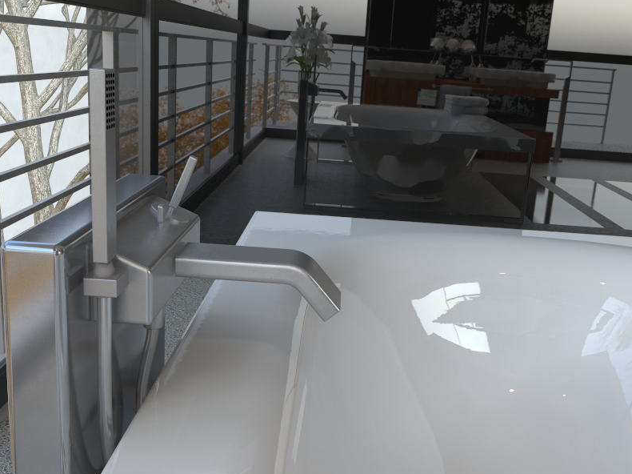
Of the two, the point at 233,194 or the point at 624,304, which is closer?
the point at 624,304

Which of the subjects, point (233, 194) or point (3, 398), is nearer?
point (3, 398)

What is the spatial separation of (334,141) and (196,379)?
2141 mm

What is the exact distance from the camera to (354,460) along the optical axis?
1192 mm

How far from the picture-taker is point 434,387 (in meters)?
1.58

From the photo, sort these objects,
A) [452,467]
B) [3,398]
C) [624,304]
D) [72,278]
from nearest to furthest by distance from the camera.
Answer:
[72,278] < [452,467] < [624,304] < [3,398]

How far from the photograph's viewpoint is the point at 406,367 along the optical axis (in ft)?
5.11

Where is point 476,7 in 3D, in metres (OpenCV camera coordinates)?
(0.64, -0.91, 2.78)

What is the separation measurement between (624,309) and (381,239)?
1.90 feet

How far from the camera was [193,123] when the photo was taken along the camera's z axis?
2.95 meters

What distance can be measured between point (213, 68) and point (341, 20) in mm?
551

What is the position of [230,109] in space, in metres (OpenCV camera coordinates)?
(-0.35, -0.52, 2.93)

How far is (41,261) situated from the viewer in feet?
2.24

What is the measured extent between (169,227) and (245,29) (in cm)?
211

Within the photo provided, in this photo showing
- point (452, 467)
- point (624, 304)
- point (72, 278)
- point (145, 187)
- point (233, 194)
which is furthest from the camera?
point (233, 194)

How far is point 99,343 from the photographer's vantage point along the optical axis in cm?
75

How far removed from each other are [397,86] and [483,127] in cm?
40

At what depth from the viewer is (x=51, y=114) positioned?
4.63 m

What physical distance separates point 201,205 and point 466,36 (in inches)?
51.1

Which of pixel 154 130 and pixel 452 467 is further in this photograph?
pixel 154 130

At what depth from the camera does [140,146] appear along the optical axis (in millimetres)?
5777

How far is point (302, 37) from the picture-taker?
2.84 m

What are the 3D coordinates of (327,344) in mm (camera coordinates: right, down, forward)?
(21, 193, 1276)
